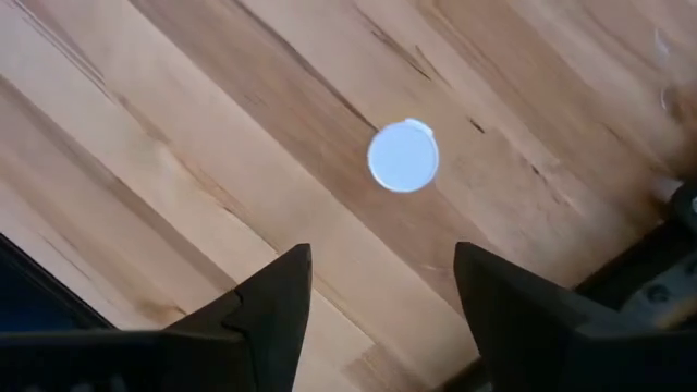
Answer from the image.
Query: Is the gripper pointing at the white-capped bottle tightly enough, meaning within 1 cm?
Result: No
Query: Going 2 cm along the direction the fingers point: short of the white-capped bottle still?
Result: Yes
